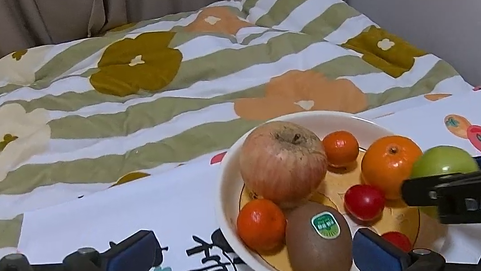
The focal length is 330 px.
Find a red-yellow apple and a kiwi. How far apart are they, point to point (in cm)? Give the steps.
Red-yellow apple: at (282, 163), depth ≈ 24.1 cm
Kiwi: at (319, 243), depth ≈ 21.4 cm
Difference in the image plane ≈ 5.8 cm
Depth difference = 24.1 - 21.4 = 2.7 cm
Total distance = √(difference in the image plane² + depth difference²) = √(5.8² + 2.7²) = 6.4 cm
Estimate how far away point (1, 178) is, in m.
0.575
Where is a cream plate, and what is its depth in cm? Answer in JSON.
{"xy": [227, 200], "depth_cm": 26.7}
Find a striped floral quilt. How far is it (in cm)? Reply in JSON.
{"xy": [169, 97], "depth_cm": 73.2}
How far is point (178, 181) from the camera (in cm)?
32.1
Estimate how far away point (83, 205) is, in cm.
30.1
